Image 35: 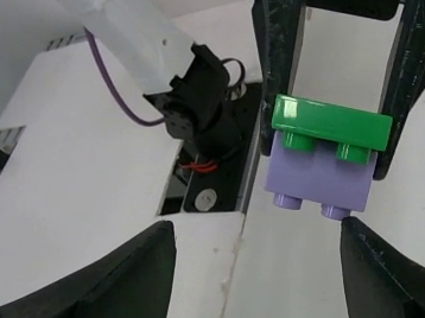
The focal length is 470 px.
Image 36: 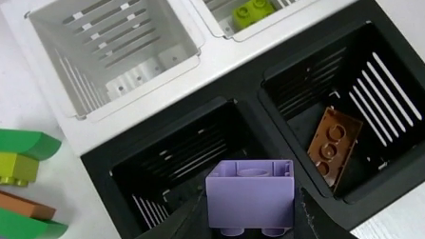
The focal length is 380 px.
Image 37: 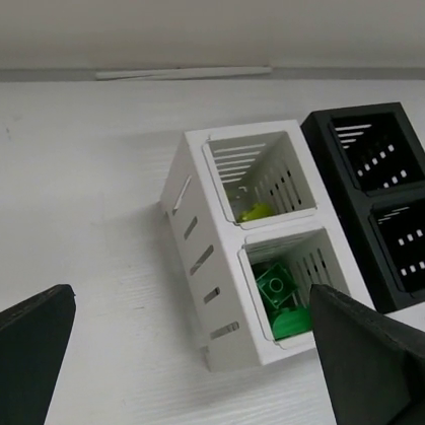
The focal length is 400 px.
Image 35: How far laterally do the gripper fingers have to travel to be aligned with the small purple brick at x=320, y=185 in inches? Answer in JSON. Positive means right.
{"right_in": 0.7}
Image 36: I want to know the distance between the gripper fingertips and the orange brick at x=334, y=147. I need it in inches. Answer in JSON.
{"result_in": 6.2}
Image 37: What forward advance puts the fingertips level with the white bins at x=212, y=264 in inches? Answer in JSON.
{"result_in": 4.4}
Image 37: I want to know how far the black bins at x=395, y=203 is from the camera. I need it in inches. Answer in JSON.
{"result_in": 13.7}
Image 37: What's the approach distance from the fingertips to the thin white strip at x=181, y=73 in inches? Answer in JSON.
{"result_in": 16.0}
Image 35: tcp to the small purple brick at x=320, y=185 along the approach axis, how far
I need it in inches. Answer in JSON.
{"result_in": 0.2}
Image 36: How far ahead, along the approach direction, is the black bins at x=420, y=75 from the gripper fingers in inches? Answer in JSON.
{"result_in": 3.3}
